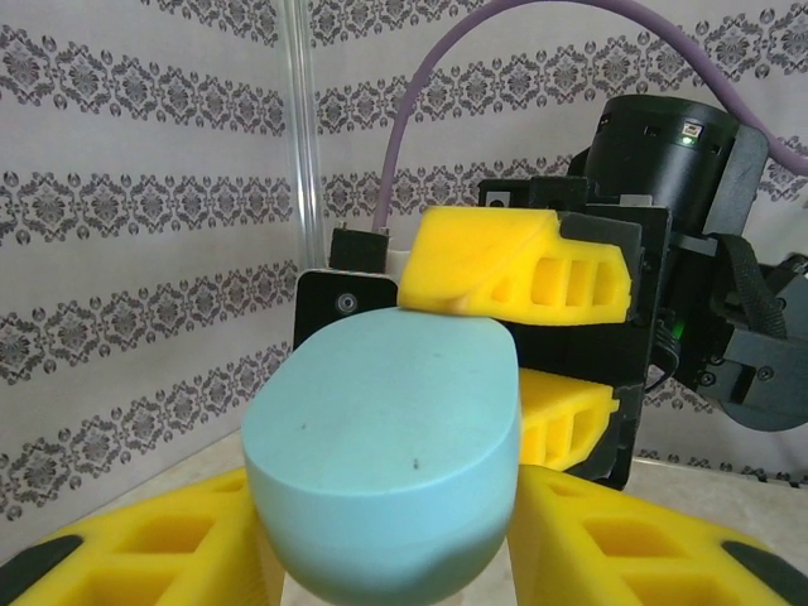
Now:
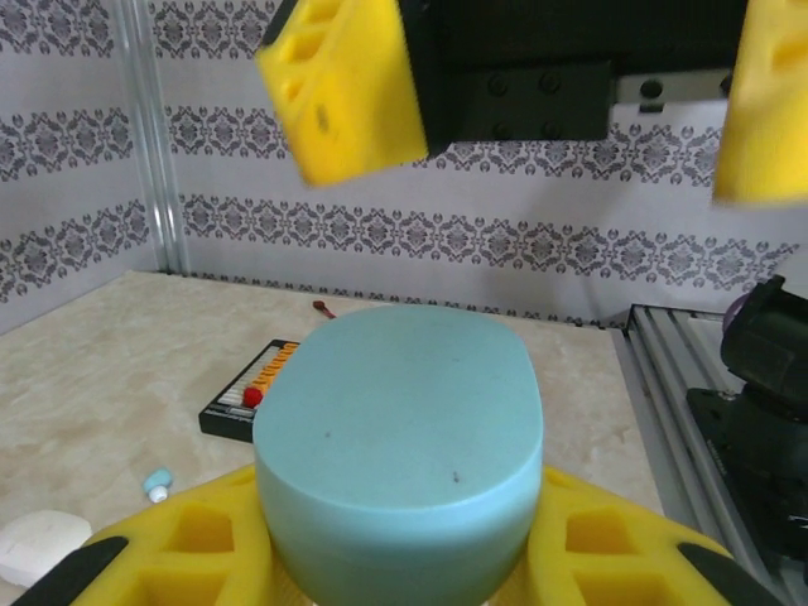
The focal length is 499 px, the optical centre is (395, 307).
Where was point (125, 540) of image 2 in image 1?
on the gripper
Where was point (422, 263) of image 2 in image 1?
hidden
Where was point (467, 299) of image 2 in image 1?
hidden
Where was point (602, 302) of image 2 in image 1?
[790, 452]
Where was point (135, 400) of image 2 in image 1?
hidden
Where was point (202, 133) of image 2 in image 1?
hidden
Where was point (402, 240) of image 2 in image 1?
hidden
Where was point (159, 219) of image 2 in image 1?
hidden
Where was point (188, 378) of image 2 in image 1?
hidden
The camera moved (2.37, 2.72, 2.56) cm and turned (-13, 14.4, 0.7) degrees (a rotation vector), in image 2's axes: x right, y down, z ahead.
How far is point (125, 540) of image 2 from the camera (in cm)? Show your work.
Match in image 1: it moves with the camera, so can't triangulate
Depth ≈ 6.2 cm
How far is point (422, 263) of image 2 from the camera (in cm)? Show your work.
Match in image 1: hidden, so can't triangulate
Depth ≈ 74.4 cm
